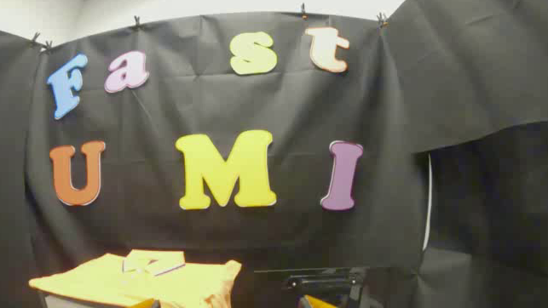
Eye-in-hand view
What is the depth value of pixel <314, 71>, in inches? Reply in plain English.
The distance from the camera to pixel <314, 71> is 39.9 inches.

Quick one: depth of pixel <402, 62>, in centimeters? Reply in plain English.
Pixel <402, 62> is at a depth of 95.4 centimeters.

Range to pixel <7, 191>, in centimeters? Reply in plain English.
Pixel <7, 191> appears at a camera distance of 71.1 centimeters.

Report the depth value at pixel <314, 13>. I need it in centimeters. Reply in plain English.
The distance between the lens and pixel <314, 13> is 107.4 centimeters.

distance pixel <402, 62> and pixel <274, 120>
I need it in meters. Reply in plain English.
The real-world distance between pixel <402, 62> and pixel <274, 120> is approximately 0.597 meters.

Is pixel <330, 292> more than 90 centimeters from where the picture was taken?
No.

